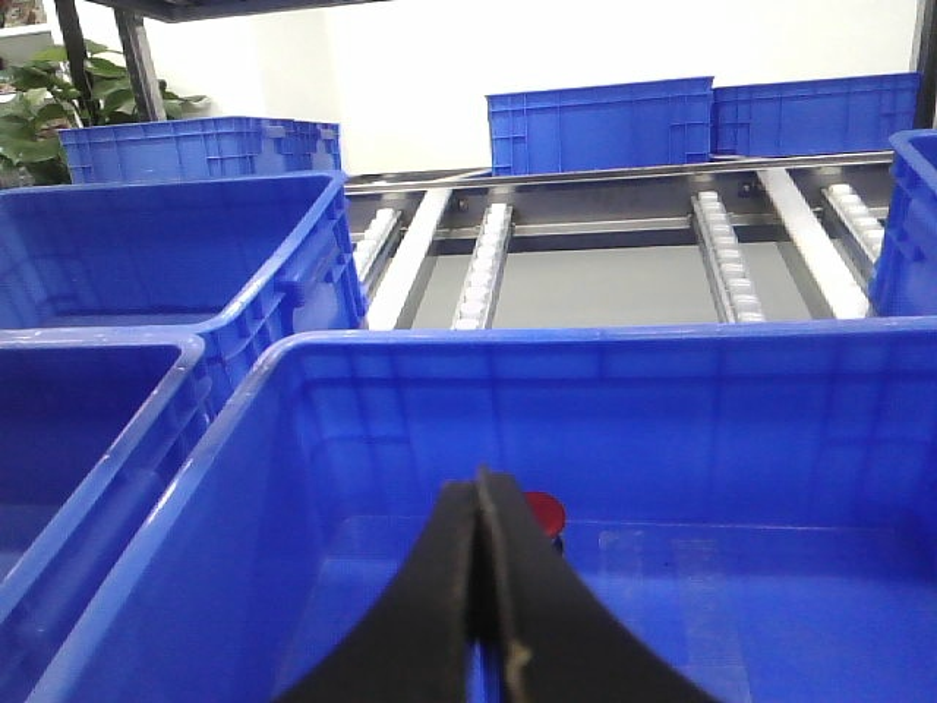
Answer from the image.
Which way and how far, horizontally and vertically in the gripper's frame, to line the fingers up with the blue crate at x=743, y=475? right by 17.8 cm / down by 17.8 cm
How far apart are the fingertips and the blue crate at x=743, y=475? ~39.5 cm
